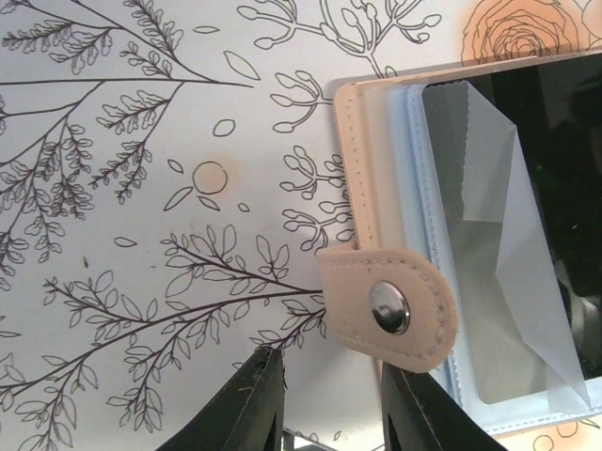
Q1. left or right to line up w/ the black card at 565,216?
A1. Confirmed: right.

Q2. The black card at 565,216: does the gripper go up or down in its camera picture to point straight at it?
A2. Up.

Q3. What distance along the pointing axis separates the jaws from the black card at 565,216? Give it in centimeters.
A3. Looks like 2.7 centimetres.

